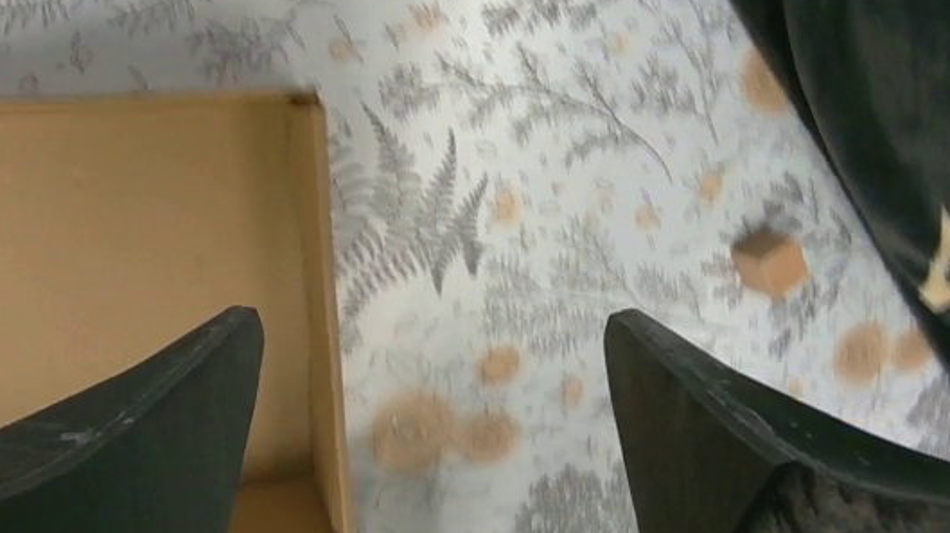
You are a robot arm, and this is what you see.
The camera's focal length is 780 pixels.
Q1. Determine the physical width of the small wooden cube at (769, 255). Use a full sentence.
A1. In reality, the small wooden cube at (769, 255) is 1.3 in wide.

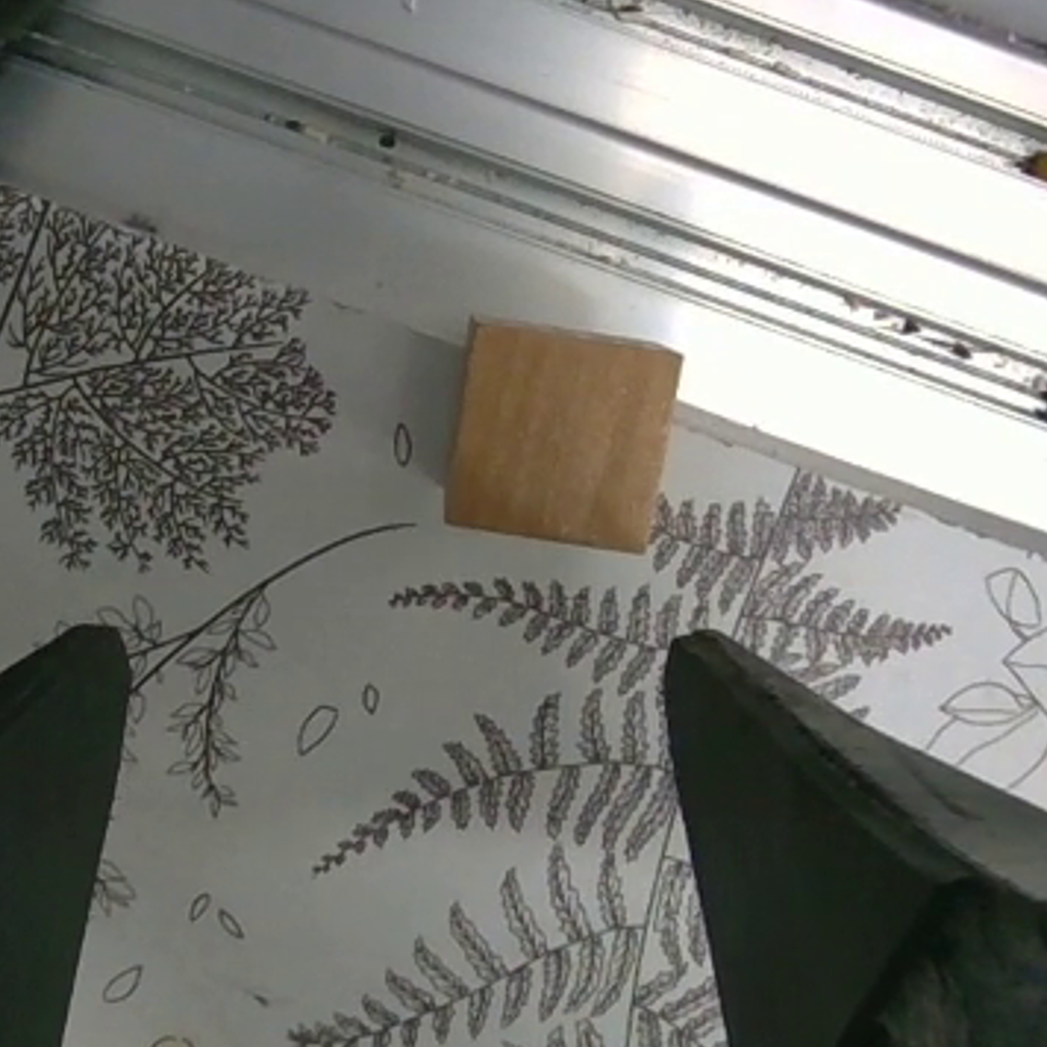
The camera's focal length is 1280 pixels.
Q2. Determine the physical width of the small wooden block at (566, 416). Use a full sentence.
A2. In reality, the small wooden block at (566, 416) is 1.0 in wide.

